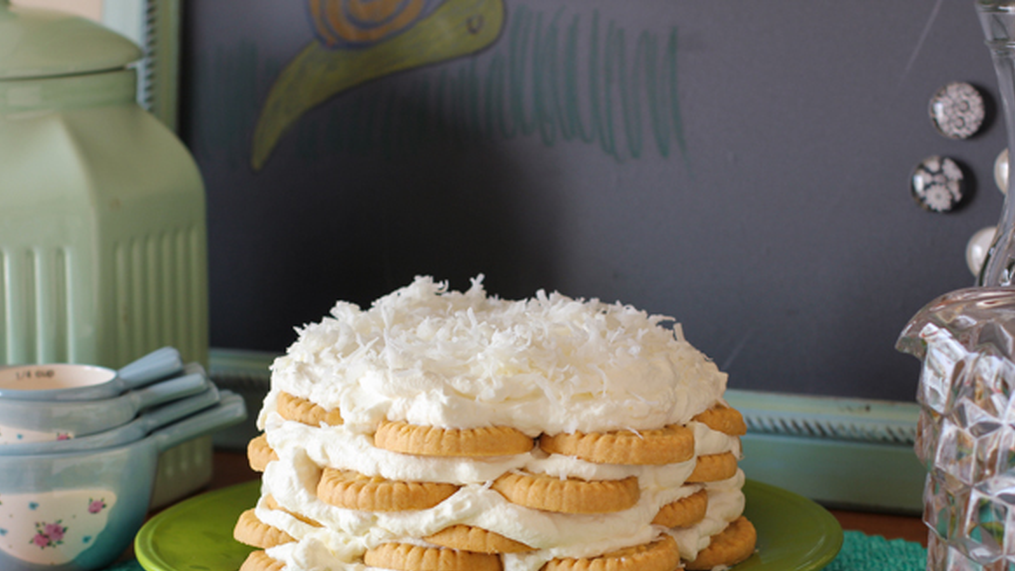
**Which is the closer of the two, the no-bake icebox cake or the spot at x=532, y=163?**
Going with the no-bake icebox cake.

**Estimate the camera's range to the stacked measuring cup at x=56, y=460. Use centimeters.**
Approximately 83.4 centimetres.

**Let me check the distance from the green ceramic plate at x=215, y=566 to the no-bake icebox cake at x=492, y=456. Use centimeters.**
Roughly 14.2 centimetres.

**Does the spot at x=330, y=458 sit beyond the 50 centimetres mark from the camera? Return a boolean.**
true

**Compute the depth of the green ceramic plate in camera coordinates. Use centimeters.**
It's roughly 80.8 centimetres from the lens.

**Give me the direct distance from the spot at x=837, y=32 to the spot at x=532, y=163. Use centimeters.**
Best guess: 16.8 centimetres.

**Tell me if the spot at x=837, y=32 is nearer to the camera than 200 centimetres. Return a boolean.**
true

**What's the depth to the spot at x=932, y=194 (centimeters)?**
Its depth is about 92.9 centimetres.

